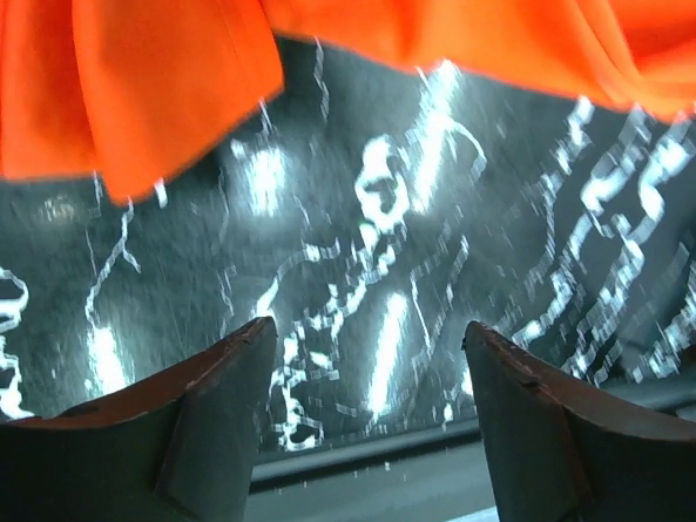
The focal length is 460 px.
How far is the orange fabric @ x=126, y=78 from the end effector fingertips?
9.7 centimetres.

